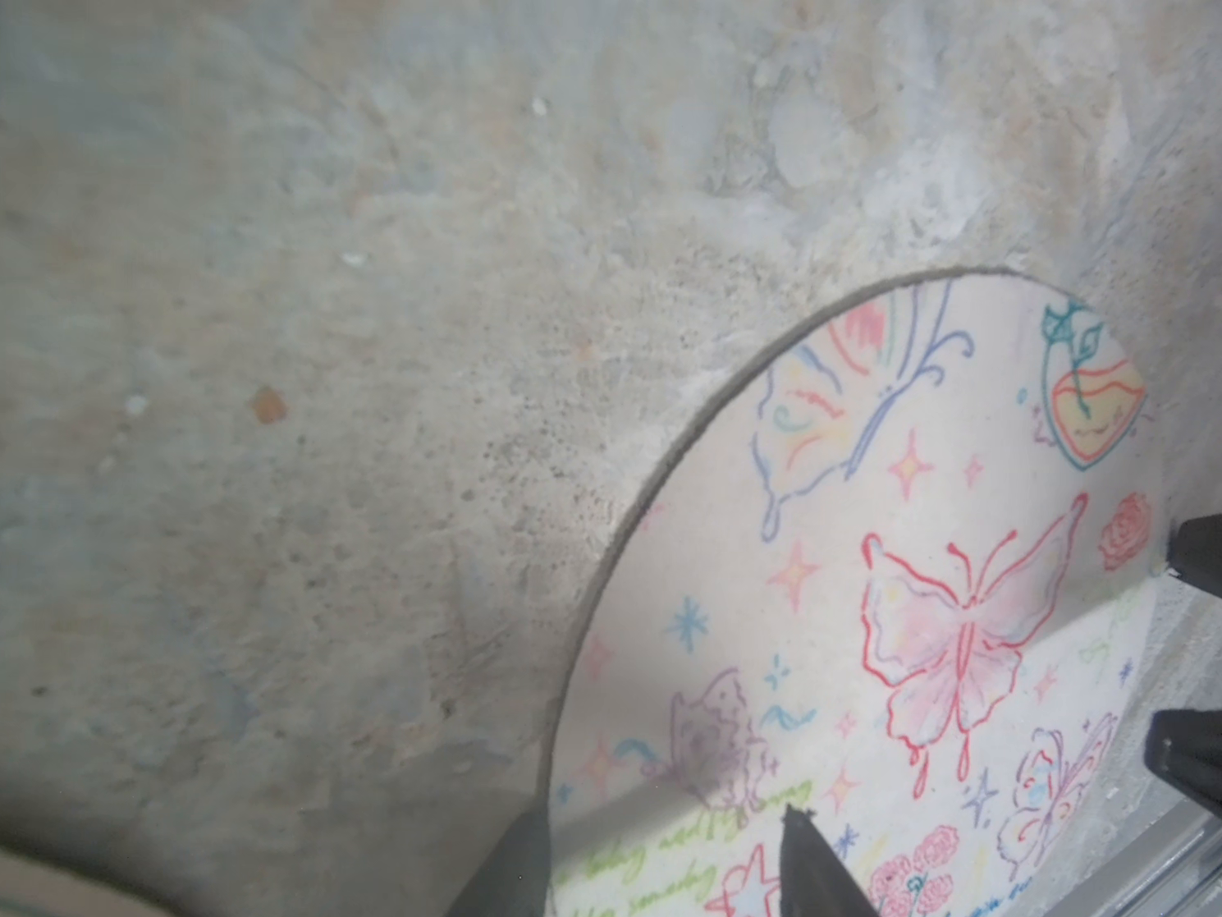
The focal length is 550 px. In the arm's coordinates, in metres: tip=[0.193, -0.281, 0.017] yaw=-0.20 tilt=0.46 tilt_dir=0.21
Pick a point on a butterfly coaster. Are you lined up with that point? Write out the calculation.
Butterfly coaster: pixel (866, 634)
Where the gripper would land: (658, 788)
Error right in the image ≈ 0.045 m
Error up in the image ≈ 0.019 m
Image right, in the arm's axes = (cos(yaw), sin(yaw)) = (cos(-0.20), sin(-0.20)) = (0.980, -0.199)
Image up, in the arm's axes = (-sin(yaw), cos(yaw)) = (0.199, 0.980)
Move = error right * image right + error up * image up = 0.045 * (0.980, -0.199) + 0.019 * (0.199, 0.980) = (0.048, 0.010) m
New position = tip + move = (0.193, -0.281) + (0.048, 0.010) = (0.241, -0.271) m
Length of the move = sqrt(0.048^2 + 0.010^2) = 0.049 m
Lined up (within 0.02 m)? 0.049 >= 0.02, so no
